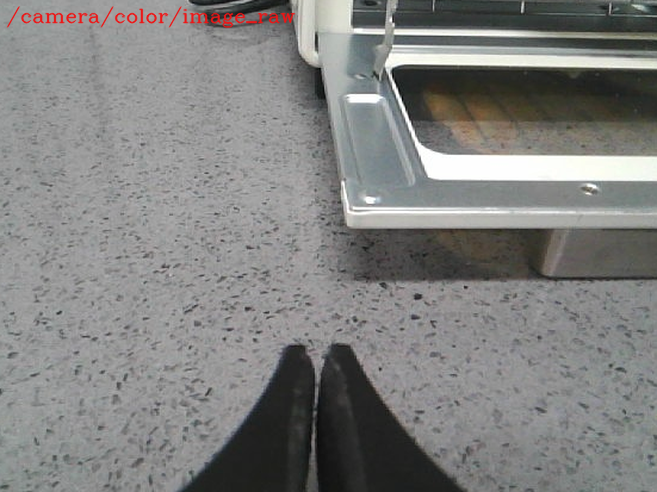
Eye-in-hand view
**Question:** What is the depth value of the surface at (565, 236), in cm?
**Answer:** Its depth is about 20.4 cm.

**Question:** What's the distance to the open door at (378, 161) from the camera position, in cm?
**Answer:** Around 20.8 cm.

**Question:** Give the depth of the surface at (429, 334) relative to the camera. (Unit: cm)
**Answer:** I'd estimate 19.4 cm.

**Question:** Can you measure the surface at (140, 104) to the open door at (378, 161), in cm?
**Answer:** Around 19.2 cm.

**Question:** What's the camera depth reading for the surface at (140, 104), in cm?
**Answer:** Estimated at 34.1 cm.

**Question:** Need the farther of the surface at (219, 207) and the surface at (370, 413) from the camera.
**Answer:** The surface at (219, 207), it's more distant.

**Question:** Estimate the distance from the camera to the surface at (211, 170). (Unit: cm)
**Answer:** Estimated at 27.7 cm.

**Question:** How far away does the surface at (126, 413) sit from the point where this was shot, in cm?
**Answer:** The surface at (126, 413) sits about 16.8 cm away.

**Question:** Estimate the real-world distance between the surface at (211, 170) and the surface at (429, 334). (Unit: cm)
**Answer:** I get 13.7 cm.

